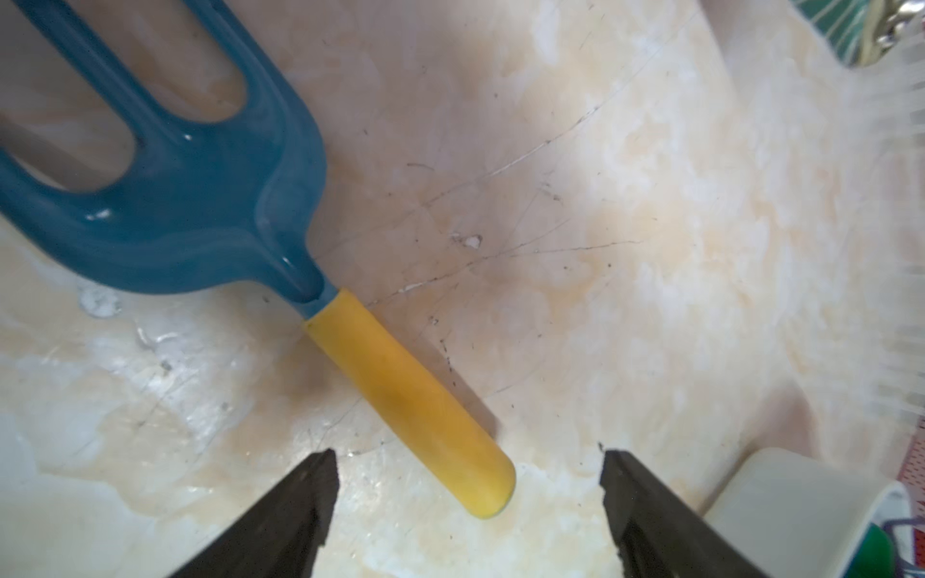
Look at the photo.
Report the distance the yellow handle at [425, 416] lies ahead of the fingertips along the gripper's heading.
2.0 centimeters

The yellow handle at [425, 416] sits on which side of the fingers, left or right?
left

